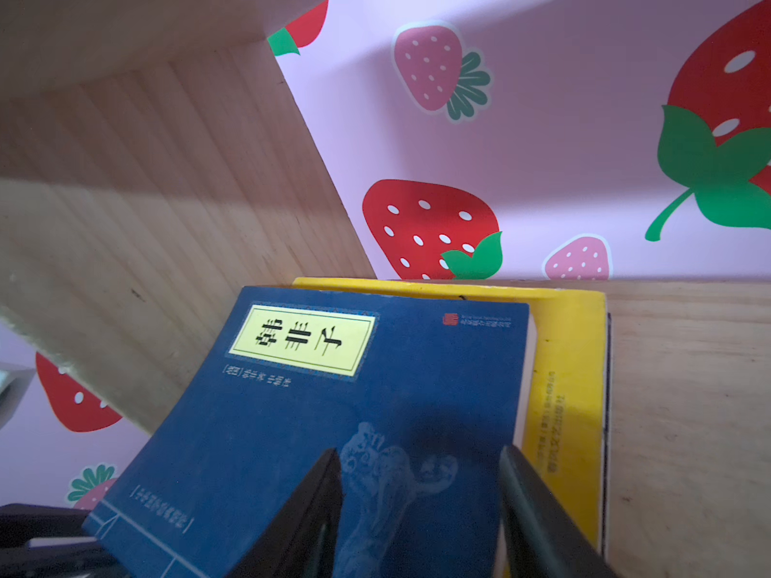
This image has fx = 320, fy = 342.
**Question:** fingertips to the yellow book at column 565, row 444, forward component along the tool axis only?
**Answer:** 0.5 in

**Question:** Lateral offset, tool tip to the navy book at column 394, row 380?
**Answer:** Left: 0.4 in

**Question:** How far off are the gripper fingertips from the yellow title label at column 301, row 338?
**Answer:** 3.8 in

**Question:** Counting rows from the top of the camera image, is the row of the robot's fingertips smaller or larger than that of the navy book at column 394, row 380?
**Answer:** Larger

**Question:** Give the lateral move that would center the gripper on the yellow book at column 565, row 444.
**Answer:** Right: 2.0 in

